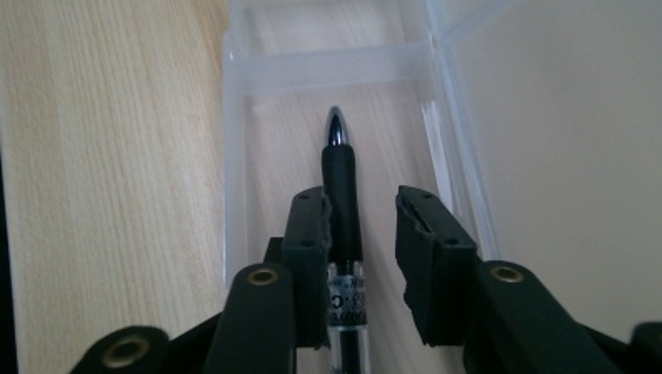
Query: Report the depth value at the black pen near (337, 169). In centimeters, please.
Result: Depth: 10.0 centimetres.
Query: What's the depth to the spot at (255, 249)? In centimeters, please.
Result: Somewhere near 12.1 centimetres.
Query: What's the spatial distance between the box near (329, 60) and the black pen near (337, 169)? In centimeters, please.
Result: Estimated: 6.3 centimetres.
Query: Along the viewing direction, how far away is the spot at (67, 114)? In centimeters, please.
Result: It's 13.7 centimetres away.
